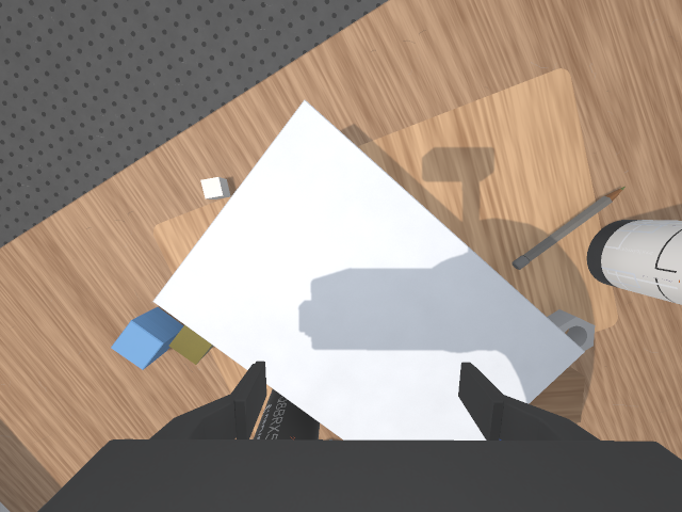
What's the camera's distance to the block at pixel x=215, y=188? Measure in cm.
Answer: ~23.6 cm
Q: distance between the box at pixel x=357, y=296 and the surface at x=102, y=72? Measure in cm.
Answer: ~134.0 cm
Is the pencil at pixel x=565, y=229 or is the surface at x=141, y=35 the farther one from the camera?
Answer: the surface at x=141, y=35
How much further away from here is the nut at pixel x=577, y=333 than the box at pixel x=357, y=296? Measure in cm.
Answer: ~9.5 cm
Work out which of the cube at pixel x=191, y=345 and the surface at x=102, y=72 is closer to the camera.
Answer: the cube at pixel x=191, y=345
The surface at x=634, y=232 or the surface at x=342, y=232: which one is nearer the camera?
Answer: the surface at x=342, y=232
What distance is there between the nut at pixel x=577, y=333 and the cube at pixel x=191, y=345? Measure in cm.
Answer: ~39.5 cm
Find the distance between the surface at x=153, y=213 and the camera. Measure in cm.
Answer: ~25.8 cm
